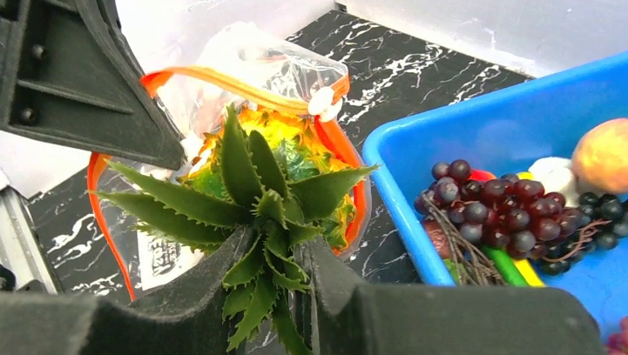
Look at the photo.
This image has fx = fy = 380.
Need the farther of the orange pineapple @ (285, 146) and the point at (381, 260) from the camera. Between the orange pineapple @ (285, 146) and the point at (381, 260), the one lying at greater depth is the point at (381, 260).
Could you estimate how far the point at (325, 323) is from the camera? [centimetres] The estimated depth of the point at (325, 323) from the camera is 6.6 cm.
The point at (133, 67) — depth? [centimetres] The z-distance from the camera to the point at (133, 67) is 18.7 cm.
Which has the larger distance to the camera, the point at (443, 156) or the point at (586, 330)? Between the point at (443, 156) and the point at (586, 330), the one lying at greater depth is the point at (443, 156).
